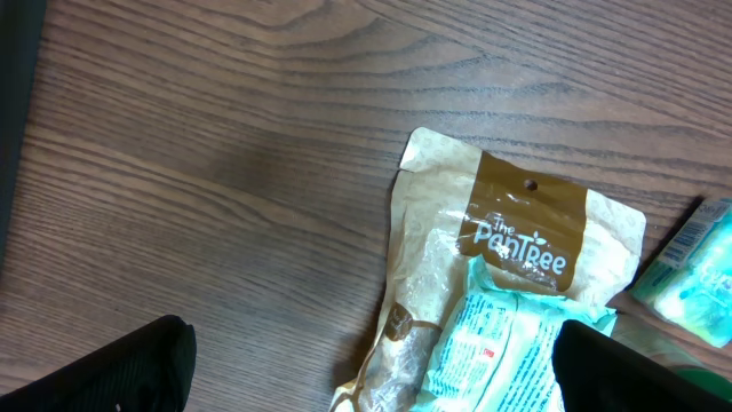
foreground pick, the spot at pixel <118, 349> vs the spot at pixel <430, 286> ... spot at pixel <118, 349>
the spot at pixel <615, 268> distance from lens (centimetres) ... 21.8
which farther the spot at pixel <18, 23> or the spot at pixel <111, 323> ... spot at pixel <111, 323>
